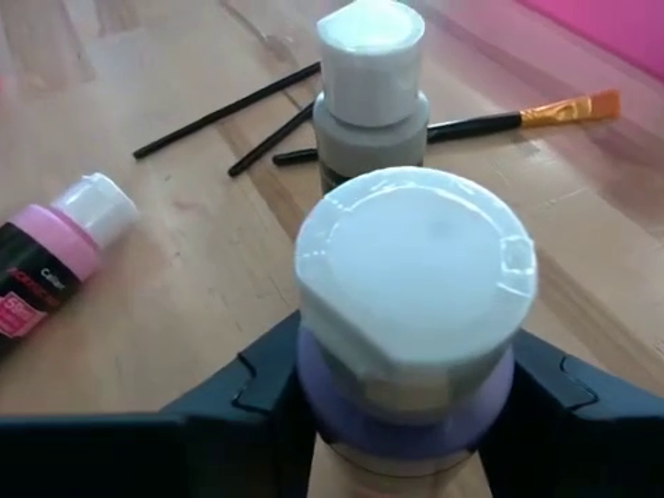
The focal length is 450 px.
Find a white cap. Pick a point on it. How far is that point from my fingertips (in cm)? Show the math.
Where the fingertips would meet: at (398, 321), depth ~ 10.9 cm
White cap: at (371, 33), depth ~ 10.7 cm
Forward = object depth - fingertip depth = 10.7 - 10.9 = -0.2 cm
Right of the fingertips ~ -0.6 cm
Down from the fingertips ~ -6.9 cm
Total distance = sqrt(forward**2 + right**2 + down**2) = sqrt((-0.2)**2 + (-0.6)**2 + (-6.9)**2) = 6.9 cm
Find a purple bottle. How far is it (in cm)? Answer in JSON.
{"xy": [417, 275], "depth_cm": 4.8}
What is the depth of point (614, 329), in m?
0.166
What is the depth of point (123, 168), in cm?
22.5
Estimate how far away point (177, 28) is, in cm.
30.5
